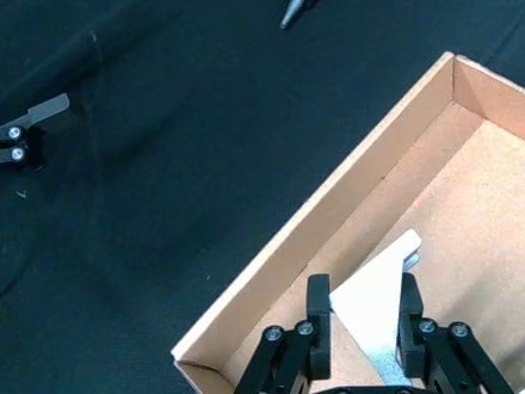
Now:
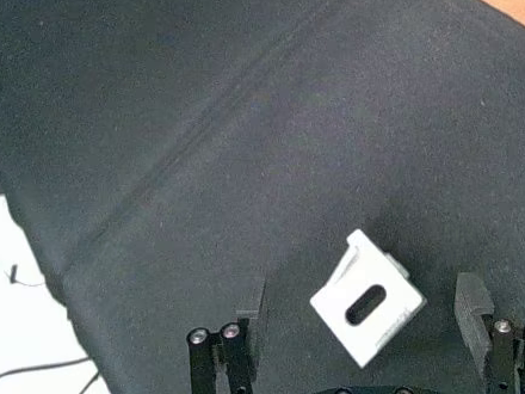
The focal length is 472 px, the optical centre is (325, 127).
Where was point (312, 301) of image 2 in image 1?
out of view
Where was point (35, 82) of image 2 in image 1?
out of view
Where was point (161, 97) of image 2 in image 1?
out of view
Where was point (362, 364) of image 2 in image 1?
out of view
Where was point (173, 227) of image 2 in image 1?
out of view
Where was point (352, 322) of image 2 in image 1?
out of view
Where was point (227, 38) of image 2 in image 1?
out of view
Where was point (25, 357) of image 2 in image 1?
out of view
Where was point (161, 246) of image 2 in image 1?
out of view
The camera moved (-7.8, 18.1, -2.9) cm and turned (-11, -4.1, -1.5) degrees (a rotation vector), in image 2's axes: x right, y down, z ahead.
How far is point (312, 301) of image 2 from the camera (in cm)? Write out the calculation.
Match in image 1: out of view, so can't triangulate
Depth by eye ≈ 21.0 cm
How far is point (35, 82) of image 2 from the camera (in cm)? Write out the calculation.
Match in image 1: out of view, so can't triangulate
Depth by eye ≈ 31.0 cm
